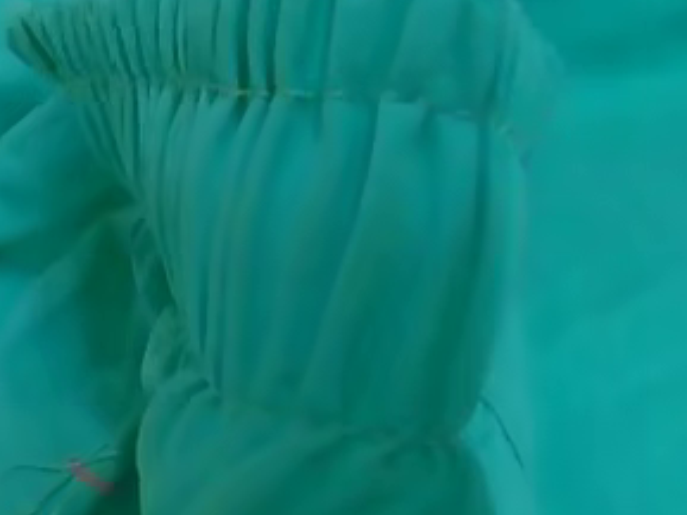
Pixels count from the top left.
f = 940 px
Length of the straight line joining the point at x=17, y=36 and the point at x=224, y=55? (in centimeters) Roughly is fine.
3 cm
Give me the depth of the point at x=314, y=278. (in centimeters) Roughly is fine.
6 cm
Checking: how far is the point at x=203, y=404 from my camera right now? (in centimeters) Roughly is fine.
6 cm
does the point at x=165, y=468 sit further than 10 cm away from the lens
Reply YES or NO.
NO
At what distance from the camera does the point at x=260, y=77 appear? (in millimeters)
62 mm
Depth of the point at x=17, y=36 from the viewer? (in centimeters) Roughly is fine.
8 cm
